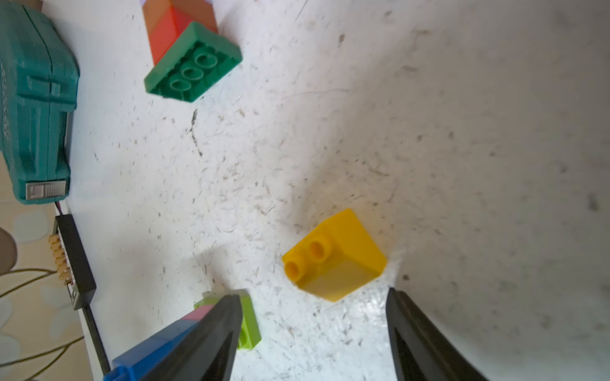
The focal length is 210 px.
Input: gripper axis vs the loose yellow sloped brick at (335, 256): inside 0.45 inches?
Output: No.
